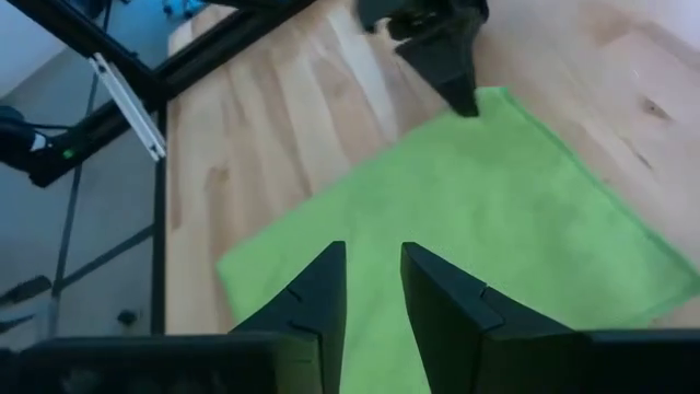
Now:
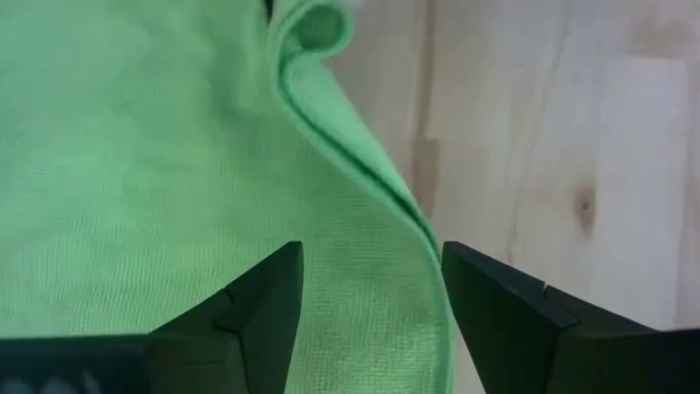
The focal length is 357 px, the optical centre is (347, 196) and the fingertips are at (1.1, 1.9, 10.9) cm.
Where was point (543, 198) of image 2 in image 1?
[622, 112]
